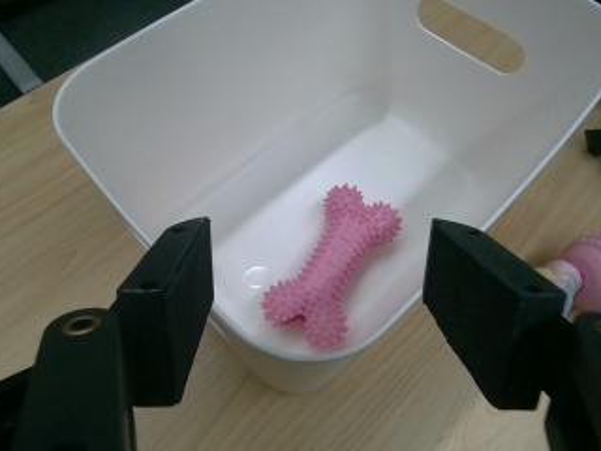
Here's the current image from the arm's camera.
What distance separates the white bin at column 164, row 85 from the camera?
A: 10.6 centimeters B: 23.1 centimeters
B
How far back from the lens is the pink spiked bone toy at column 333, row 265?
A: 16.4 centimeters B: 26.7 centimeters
B
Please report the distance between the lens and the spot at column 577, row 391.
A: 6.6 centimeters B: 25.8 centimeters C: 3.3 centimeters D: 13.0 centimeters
A
